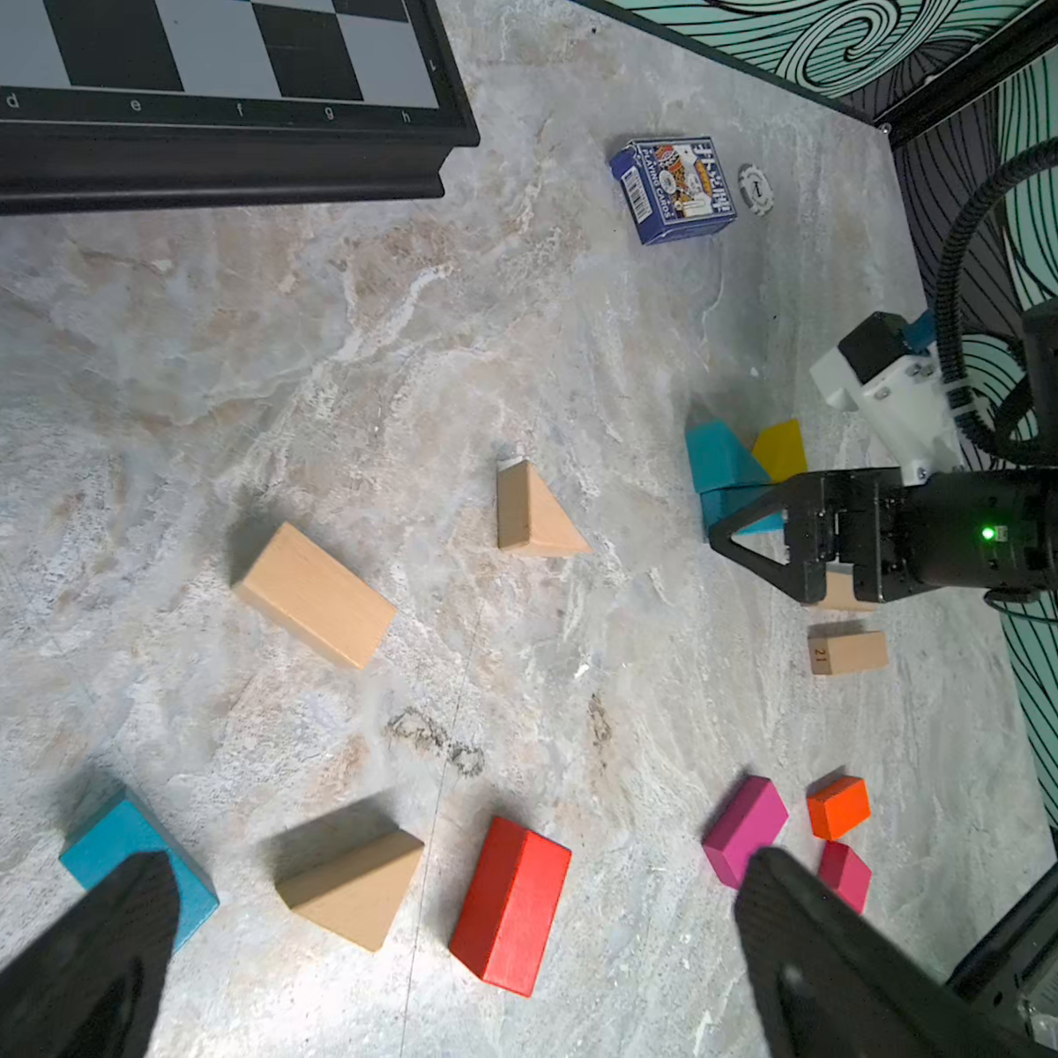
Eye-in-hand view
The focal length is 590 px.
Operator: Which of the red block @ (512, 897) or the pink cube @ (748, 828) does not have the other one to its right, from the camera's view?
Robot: the pink cube
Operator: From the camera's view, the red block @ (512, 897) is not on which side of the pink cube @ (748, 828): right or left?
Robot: right
